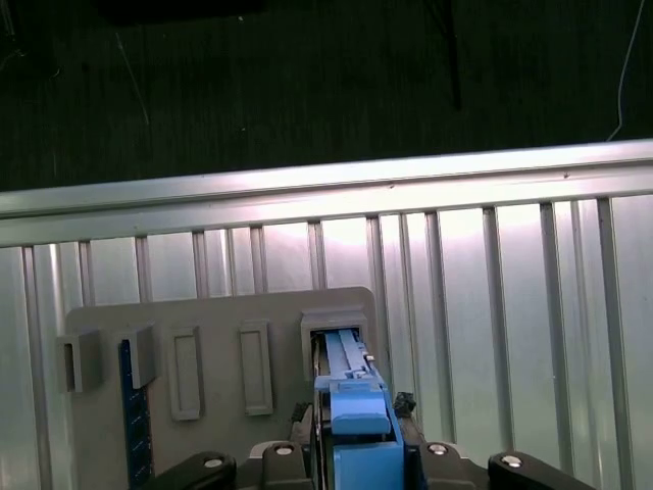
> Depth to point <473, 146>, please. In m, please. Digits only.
1.062
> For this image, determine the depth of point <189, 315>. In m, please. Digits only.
0.263
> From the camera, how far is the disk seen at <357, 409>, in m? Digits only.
0.119
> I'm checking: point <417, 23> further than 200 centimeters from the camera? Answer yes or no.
no
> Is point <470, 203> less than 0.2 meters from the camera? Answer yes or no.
no
